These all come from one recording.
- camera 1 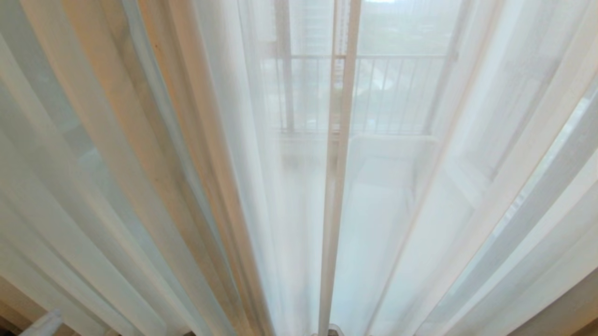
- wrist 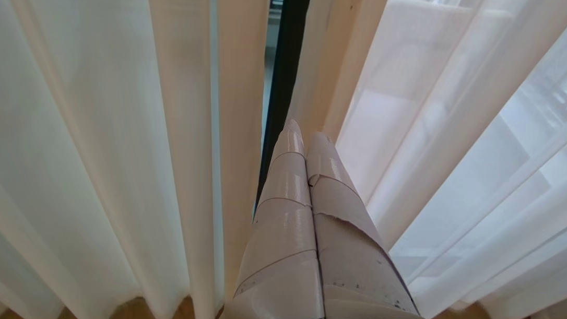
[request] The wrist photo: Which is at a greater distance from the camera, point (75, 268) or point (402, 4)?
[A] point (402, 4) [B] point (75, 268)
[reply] [B] point (75, 268)
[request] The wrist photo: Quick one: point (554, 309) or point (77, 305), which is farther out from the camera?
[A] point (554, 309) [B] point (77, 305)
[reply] [A] point (554, 309)
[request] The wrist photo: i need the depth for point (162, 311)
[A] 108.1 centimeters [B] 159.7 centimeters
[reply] [A] 108.1 centimeters
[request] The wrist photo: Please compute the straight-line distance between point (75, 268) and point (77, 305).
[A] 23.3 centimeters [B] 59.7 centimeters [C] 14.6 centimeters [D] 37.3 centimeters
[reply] [C] 14.6 centimeters
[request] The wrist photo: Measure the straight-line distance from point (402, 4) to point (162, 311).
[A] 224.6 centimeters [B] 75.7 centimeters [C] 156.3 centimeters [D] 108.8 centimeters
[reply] [D] 108.8 centimeters
